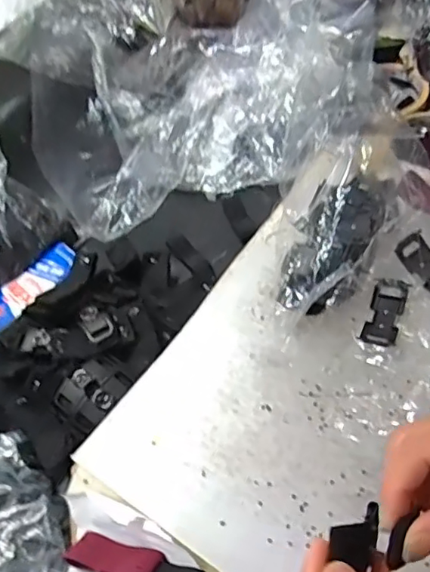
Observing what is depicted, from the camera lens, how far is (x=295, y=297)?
396 mm

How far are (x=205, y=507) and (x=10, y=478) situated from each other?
0.163 m

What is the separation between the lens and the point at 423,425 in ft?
0.809

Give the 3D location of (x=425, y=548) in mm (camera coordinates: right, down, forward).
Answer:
(95, 118, 229)

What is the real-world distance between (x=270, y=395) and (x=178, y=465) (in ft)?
0.263

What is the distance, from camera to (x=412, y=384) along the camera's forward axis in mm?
370

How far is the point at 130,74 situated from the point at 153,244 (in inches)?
6.37

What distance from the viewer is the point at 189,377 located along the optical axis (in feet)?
1.370

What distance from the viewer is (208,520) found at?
34.4cm

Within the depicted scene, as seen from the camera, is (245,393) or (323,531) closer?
(323,531)

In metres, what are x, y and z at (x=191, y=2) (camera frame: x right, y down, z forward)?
(-0.020, -0.278, 0.615)

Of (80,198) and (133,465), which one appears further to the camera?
(80,198)

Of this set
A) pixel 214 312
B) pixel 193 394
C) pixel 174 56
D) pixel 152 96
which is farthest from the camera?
pixel 152 96

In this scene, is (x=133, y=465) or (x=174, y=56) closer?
(x=133, y=465)

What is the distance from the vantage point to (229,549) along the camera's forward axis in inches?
13.00

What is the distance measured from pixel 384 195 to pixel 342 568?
31.7 cm

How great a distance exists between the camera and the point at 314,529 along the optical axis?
1.065 feet

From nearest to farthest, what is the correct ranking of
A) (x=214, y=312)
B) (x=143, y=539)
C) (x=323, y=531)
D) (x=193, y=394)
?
(x=323, y=531) < (x=143, y=539) < (x=193, y=394) < (x=214, y=312)

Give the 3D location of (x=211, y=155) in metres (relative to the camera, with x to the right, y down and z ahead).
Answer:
(0.000, -0.127, 0.591)

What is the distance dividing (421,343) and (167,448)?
0.193m

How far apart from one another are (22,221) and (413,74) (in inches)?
17.22

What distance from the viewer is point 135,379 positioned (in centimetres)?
42.9

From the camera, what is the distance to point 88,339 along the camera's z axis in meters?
0.467
